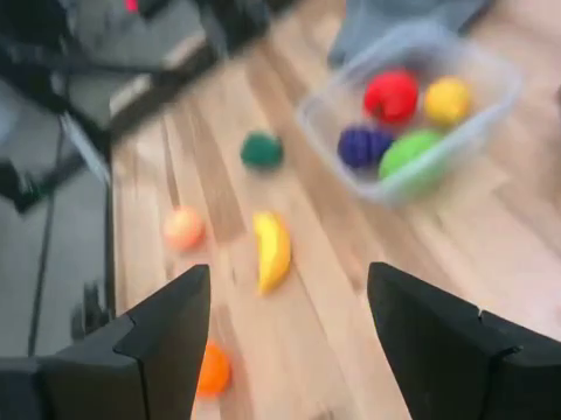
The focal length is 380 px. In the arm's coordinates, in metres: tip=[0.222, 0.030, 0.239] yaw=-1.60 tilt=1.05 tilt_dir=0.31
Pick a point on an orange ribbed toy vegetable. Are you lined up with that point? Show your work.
Orange ribbed toy vegetable: pixel (214, 368)
Going straight down, the gripper lands at: (434, 399)
Gap right in the image: about -0.194 m
Gap up in the image: about 0.038 m
Image right, in the arm's axes = (cos(yaw), sin(yaw)) = (cos(-1.60), sin(-1.60)) = (-0.029, -1.000)
Image up, in the arm's axes = (-sin(yaw), cos(yaw)) = (1.000, -0.029)
Move = gap right * image right + gap up * image up = -0.194 * (-0.029, -1.000) + 0.038 * (1.000, -0.029) = (0.044, 0.193) m
New position = tip + move = (0.222, 0.030) + (0.044, 0.193) = (0.266, 0.223) m
Length of the move = sqrt(0.044^2 + 0.193^2) = 0.198 m
Lined up (within 0.02 m)? 0.198 >= 0.02, so no
